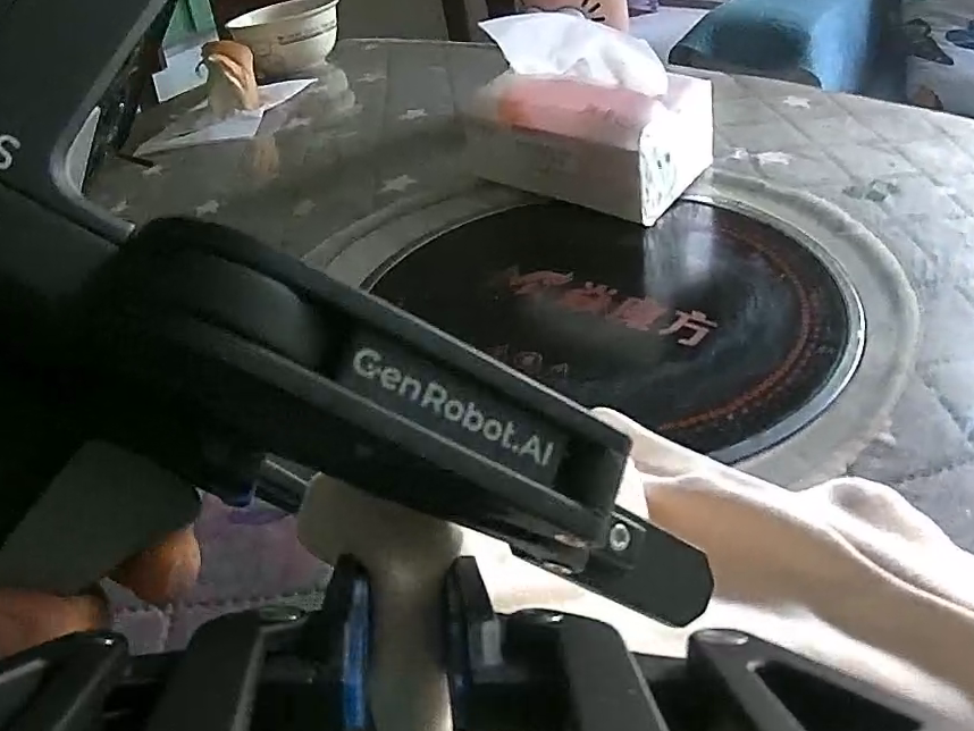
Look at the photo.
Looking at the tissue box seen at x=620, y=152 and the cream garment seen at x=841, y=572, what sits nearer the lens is the cream garment.
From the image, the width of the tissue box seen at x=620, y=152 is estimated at 6.7 centimeters.
